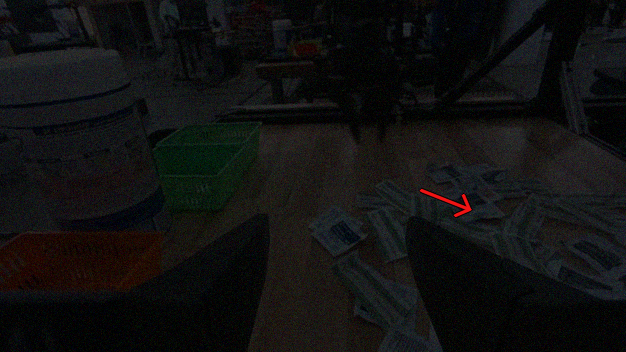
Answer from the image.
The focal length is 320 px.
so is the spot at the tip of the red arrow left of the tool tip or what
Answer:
No
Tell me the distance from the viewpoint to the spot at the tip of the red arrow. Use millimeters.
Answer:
It's roughly 393 millimeters from the lens.
